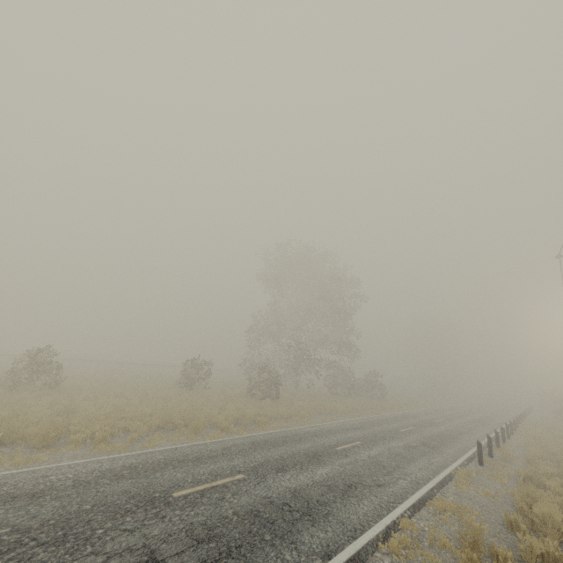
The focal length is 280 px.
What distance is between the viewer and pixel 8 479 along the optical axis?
679 centimetres

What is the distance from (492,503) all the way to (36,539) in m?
11.9

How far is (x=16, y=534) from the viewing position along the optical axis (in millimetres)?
4863

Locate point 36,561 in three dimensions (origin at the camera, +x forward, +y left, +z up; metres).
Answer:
(4.34, 3.78, -4.32)

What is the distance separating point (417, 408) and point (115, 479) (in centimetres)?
3283

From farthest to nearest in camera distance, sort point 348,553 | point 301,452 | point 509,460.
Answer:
point 509,460 → point 301,452 → point 348,553

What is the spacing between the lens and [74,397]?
17156mm

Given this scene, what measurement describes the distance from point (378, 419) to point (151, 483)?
17.9 metres

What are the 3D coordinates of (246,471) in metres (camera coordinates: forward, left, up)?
(8.61, 1.06, -5.80)

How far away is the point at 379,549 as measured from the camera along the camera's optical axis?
594 cm

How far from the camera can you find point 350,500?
7.61 m

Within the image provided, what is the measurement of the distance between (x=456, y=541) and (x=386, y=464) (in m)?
4.19

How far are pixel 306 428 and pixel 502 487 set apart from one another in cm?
846

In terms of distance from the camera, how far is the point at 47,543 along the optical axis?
4738 millimetres

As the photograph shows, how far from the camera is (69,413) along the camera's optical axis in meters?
13.6

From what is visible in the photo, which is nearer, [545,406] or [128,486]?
[128,486]

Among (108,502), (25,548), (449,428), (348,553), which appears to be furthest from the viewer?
(449,428)

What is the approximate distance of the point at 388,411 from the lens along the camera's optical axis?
89.1ft

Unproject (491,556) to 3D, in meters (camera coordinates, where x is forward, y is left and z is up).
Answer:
(6.20, -4.62, -6.05)

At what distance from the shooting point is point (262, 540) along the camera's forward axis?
551 centimetres

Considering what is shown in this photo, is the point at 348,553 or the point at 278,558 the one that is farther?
the point at 348,553

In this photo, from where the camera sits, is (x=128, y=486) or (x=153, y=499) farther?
(x=128, y=486)
